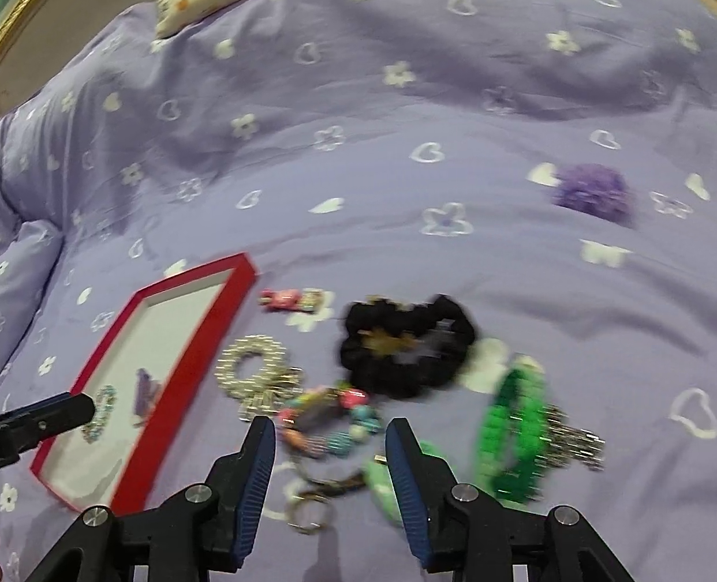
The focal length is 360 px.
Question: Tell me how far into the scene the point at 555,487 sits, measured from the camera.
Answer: 13.2 cm

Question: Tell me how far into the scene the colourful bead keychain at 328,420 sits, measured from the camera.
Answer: 19.8 cm

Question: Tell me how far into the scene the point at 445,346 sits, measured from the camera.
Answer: 20.6 cm

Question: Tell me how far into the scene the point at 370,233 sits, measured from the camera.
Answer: 33.3 cm

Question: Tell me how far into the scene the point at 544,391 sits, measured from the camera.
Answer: 17.5 cm

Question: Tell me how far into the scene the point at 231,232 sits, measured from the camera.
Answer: 43.9 cm

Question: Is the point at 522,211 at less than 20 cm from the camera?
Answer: no

